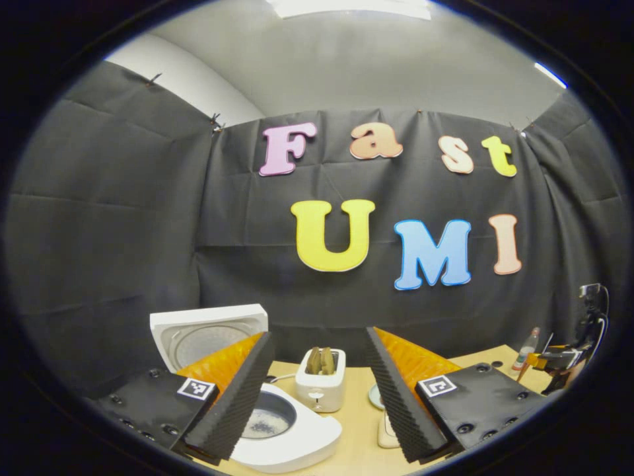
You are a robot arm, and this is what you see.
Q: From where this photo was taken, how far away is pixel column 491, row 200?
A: around 28.3 inches
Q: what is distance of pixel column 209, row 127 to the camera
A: around 40.5 inches
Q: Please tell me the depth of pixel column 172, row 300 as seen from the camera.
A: around 30.9 inches
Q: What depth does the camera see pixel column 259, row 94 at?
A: around 81.2 inches
